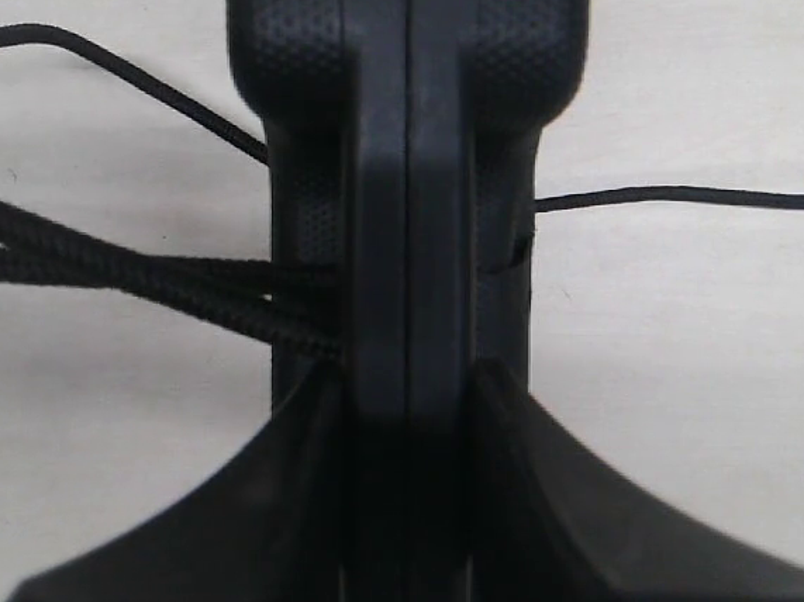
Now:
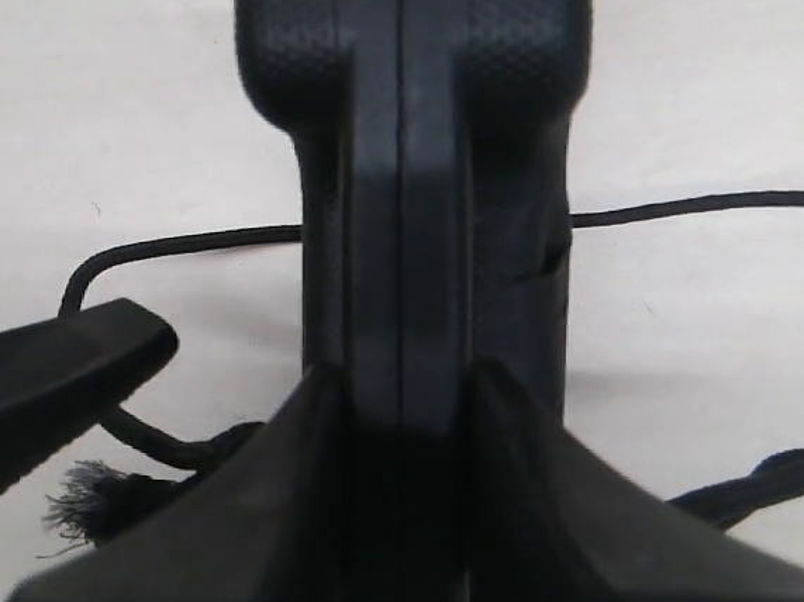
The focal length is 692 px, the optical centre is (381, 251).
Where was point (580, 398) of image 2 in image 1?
hidden
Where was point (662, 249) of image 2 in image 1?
[581, 237]
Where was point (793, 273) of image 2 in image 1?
[700, 264]
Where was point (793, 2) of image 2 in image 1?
[711, 6]
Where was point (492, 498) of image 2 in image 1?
on the gripper
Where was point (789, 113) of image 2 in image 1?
[703, 112]
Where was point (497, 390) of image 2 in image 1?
on the gripper
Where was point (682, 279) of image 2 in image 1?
[598, 266]
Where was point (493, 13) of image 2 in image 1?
moved
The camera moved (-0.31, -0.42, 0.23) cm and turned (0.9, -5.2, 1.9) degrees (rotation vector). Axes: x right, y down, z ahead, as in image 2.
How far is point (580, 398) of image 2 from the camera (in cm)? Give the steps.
Same point in image 1: hidden, so can't triangulate
Estimated depth ≈ 31.4 cm
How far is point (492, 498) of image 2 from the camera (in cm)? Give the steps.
Same point in image 1: it moves with the camera, so can't triangulate
Estimated depth ≈ 9.9 cm
